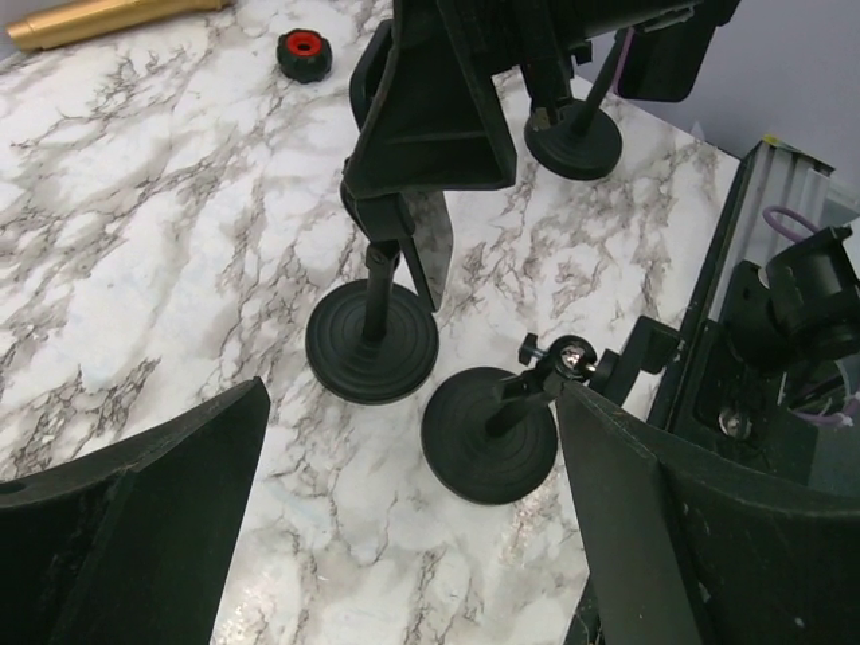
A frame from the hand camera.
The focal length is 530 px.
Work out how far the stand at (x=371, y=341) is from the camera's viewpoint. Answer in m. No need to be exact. 0.44
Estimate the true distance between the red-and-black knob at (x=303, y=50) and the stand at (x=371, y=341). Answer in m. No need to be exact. 0.35
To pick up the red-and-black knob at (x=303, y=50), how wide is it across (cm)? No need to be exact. 6
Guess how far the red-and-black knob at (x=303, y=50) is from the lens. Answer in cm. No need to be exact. 56
